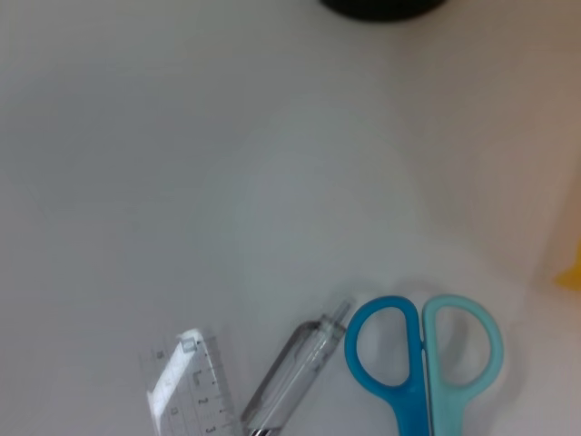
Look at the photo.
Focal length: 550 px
Tell me the distance between the camera and the pen located at (295, 372). Use millimeters. Roughly is fine. Leave out the unit. -> 202
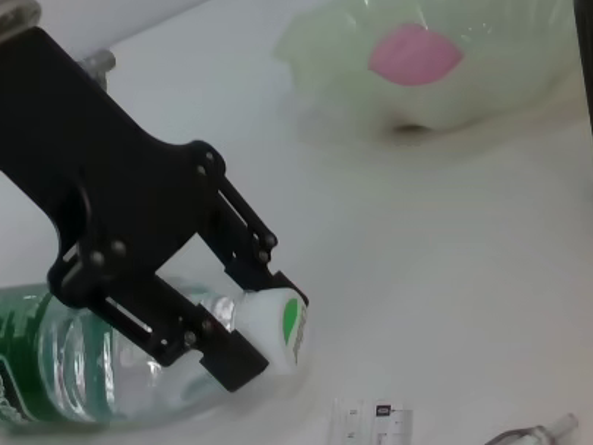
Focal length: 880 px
Tell me the distance between the camera and the surface at (429, 347). Use millimeters. Roughly is fine. Leave out the unit. -> 354
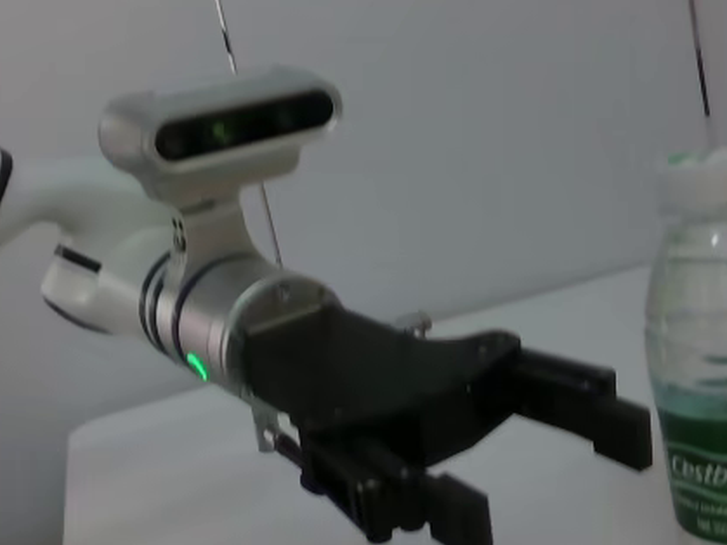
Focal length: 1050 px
Tell me the distance between the camera and the surface at (604, 217). Use millimeters. Roughly is fine. Leave out the unit. -> 928
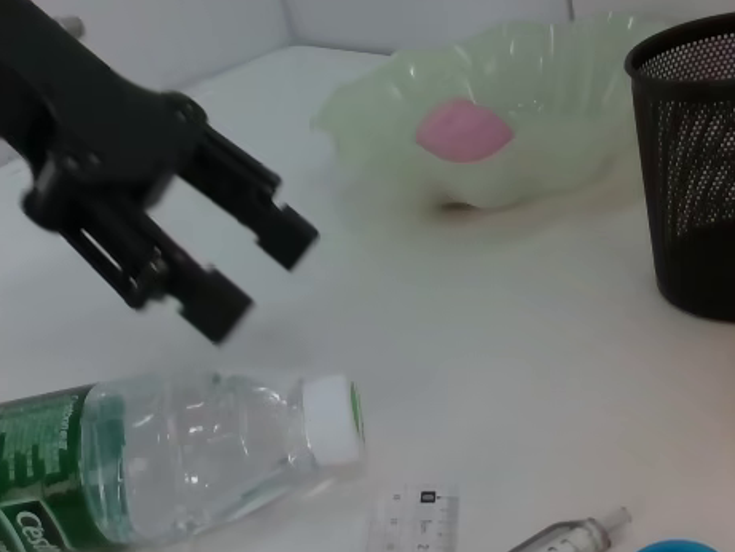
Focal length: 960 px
Tell me the distance between the camera and the pink peach located at (466, 130). Use millimeters. Roughly is fine. Leave out the unit. -> 517
